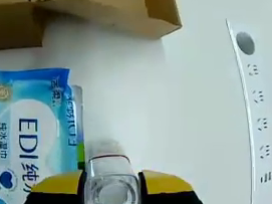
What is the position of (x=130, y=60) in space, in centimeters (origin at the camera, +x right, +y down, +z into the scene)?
(-0.7, -4.8, 24.5)

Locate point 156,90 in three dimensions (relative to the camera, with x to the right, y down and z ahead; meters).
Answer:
(0.025, -0.014, 0.247)

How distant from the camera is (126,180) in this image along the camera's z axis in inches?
4.06

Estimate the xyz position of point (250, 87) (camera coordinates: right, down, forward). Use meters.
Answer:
(0.173, -0.018, 0.286)

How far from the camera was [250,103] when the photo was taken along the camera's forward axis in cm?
28.0

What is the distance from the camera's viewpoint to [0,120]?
16.3 centimetres

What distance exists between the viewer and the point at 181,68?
0.854 ft

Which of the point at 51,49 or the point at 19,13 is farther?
the point at 51,49

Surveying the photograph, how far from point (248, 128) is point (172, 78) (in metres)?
0.14

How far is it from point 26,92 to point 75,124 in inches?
2.11

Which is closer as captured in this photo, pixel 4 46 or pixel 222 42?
pixel 4 46

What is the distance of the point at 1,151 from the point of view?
0.16 meters

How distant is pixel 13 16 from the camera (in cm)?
15.2

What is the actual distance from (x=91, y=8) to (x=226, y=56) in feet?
0.69

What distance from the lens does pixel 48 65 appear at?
0.22 meters

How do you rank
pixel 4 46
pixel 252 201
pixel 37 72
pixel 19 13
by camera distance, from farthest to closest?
pixel 252 201
pixel 4 46
pixel 37 72
pixel 19 13

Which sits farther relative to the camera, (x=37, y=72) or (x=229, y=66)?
(x=229, y=66)

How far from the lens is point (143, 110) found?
0.780 feet

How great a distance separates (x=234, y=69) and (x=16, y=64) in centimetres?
28.9

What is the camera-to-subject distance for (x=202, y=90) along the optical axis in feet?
0.86

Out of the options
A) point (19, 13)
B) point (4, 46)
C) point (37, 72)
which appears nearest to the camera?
point (19, 13)

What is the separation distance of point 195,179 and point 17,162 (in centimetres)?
19.5

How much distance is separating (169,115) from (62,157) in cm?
13.0
